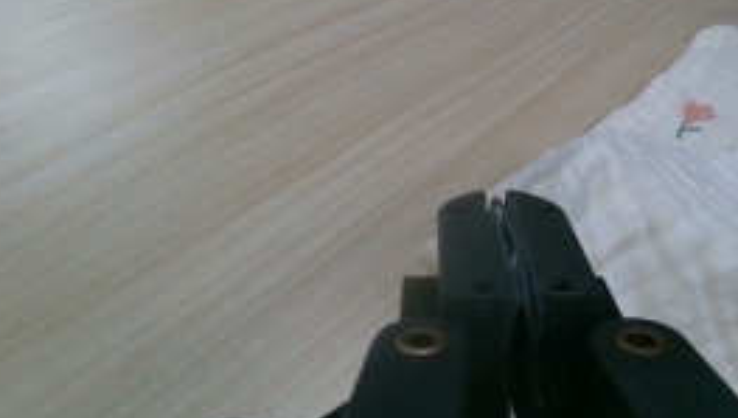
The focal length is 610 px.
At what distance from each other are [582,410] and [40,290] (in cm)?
13.5

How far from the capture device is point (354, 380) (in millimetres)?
151

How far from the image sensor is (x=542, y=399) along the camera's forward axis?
0.252 feet

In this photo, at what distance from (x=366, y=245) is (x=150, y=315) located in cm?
5.9

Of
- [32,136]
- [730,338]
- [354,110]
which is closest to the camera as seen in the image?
[730,338]

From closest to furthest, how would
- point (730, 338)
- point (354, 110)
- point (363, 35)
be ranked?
point (730, 338)
point (354, 110)
point (363, 35)

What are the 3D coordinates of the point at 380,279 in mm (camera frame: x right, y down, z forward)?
(4, 19, 170)

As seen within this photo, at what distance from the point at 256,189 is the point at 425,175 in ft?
0.173

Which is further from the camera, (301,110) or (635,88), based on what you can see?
(635,88)

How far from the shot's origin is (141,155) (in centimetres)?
18.9

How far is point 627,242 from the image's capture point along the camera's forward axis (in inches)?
6.84

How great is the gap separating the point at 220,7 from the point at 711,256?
0.637ft

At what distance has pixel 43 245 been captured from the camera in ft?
0.546

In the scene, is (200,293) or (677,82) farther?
(677,82)

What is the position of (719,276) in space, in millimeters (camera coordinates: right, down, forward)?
(100, 19, 163)

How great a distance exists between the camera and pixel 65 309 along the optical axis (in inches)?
6.13

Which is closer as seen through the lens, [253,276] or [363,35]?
[253,276]

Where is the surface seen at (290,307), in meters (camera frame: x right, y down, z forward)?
(-0.020, 0.026, 0.162)

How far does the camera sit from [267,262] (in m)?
0.170

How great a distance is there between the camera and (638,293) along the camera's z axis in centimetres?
17.1

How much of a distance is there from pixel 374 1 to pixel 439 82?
0.177ft

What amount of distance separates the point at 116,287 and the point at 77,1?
0.124 metres

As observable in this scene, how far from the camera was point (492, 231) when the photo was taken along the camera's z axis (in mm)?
96
